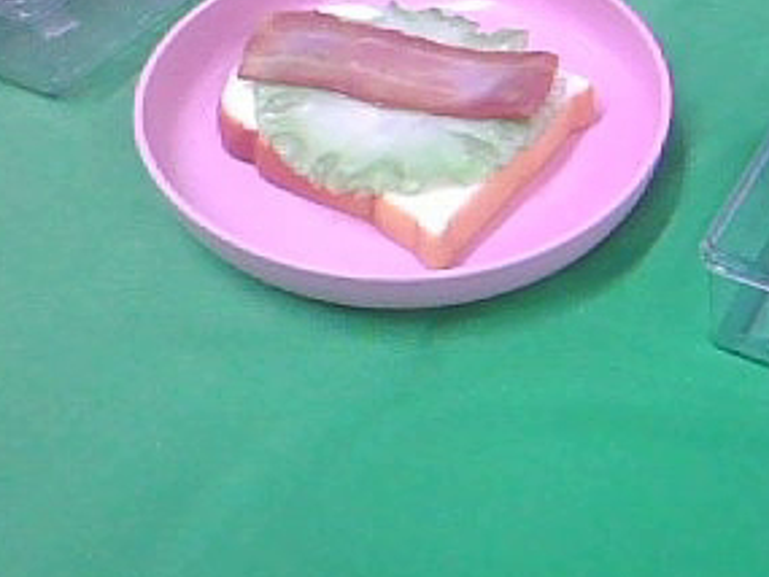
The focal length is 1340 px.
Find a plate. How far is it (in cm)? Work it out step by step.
Location: (292, 244)
Edge pixels: (136, 122), (667, 122)
Size in the image = 667 - 136 = 531 px
Real size ≈ 20.1 cm
Distance = focal length × real size / size in the image = 1340 × 20.1 / 531 = 50.7 cm
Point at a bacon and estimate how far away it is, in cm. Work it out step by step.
Location: (311, 49)
Edge pixels: (249, 40), (547, 93)
Size in the image = √((547 - 249)² + (93 - 40)²) = 303 px
Real size ≈ 12.0 cm
Distance = focal length × real size / size in the image = 1340 × 12.0 / 303 = 53.1 cm
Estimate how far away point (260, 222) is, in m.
0.504
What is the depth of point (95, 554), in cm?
41.3
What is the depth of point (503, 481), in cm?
43.2
